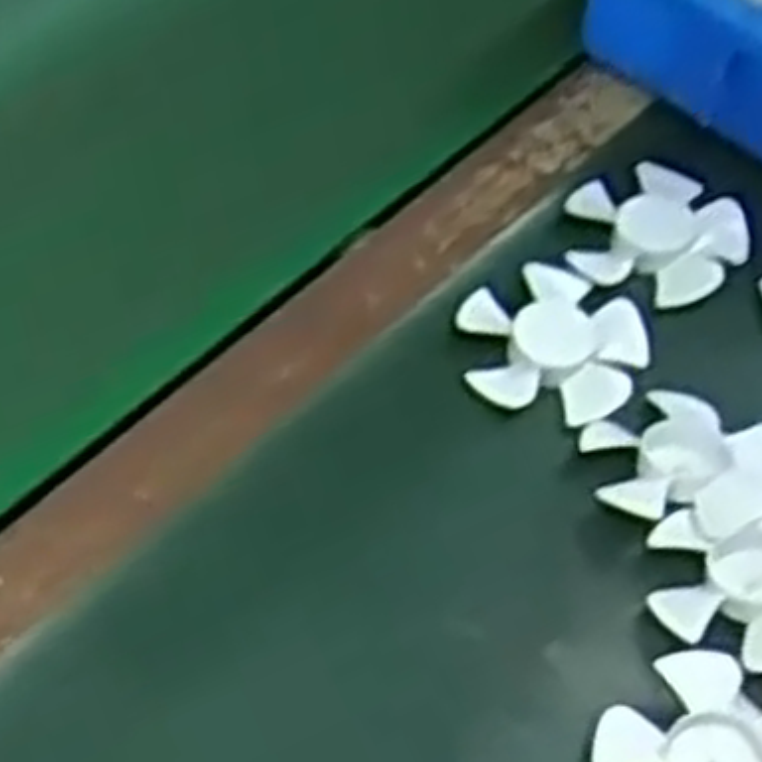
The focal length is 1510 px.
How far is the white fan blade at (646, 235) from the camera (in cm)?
61.3
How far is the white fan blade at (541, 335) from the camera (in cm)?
58.2
